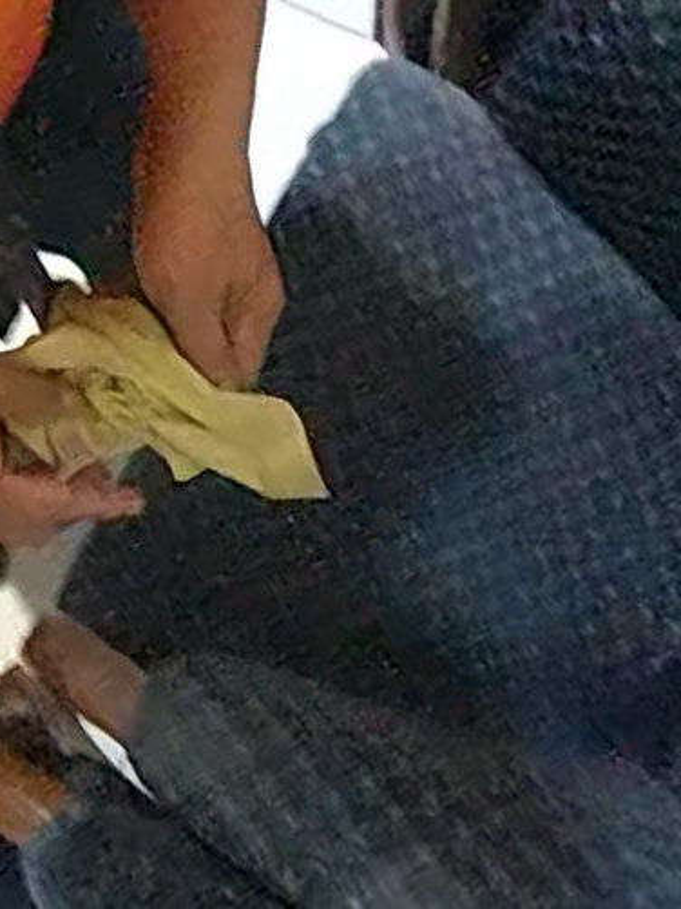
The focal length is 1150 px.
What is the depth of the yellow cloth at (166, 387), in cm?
54.4
